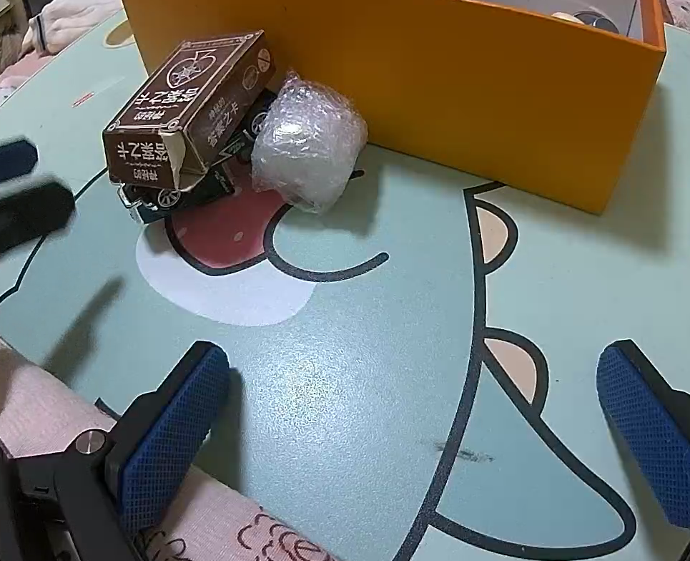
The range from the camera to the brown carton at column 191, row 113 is 11.9 cm.
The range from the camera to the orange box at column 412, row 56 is 12.3 cm.
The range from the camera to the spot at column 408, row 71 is 12.8 cm.
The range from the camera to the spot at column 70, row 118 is 22.2 cm.
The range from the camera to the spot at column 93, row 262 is 15.4 cm.
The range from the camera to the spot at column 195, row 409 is 9.9 cm.
